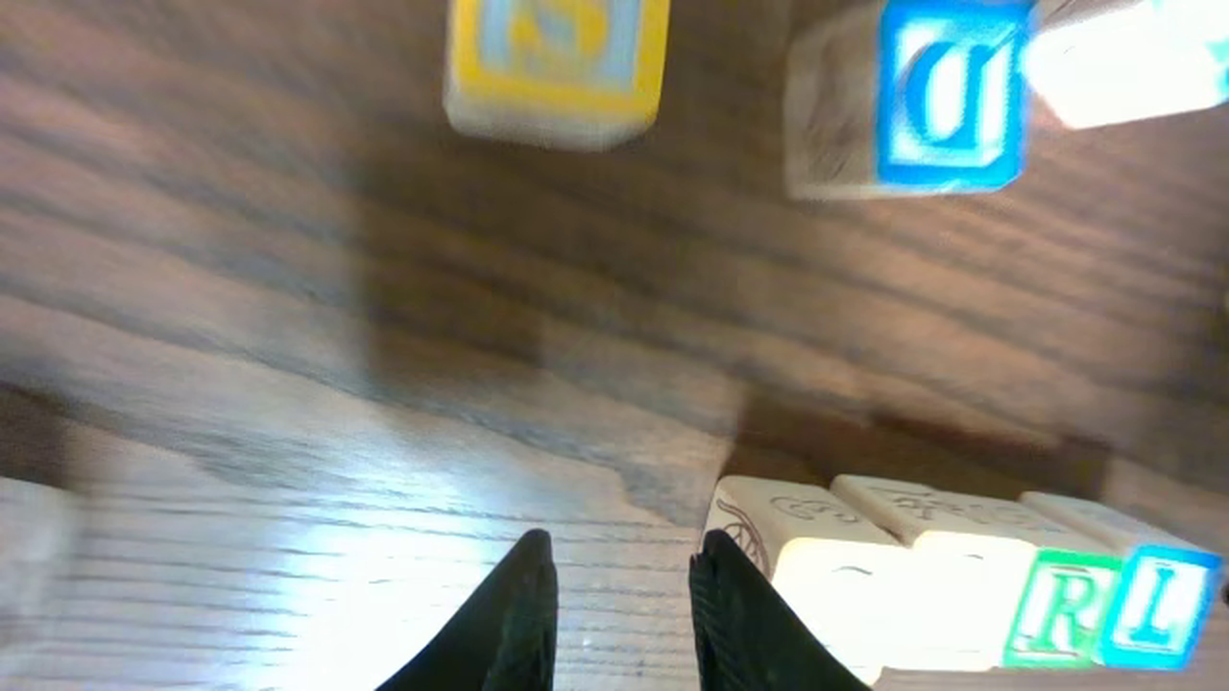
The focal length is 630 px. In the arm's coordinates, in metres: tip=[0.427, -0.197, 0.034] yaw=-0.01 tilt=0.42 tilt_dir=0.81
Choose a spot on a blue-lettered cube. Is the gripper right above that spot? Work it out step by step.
Blue-lettered cube: pixel (1172, 572)
Spot straight below the gripper: (560, 479)
Gap right in the image: about 0.137 m
Gap up in the image: about -0.024 m
Image right, in the arm's axes = (cos(yaw), sin(yaw)) = (cos(-0.01), sin(-0.01)) = (1.000, -0.010)
Image up, in the arm's axes = (-sin(yaw), cos(yaw)) = (0.010, 1.000)
Move = gap right * image right + gap up * image up = 0.137 * (1.000, -0.010) + (-0.024) * (0.010, 1.000) = (0.137, -0.025) m
Goal = tip + move = (0.427, -0.197) + (0.137, -0.025) = (0.564, -0.222) m
Distance to move = sqrt(0.137^2 + (-0.025)^2) = 0.139 m
Lined up (within 0.02 m)? 0.139 >= 0.02, so no
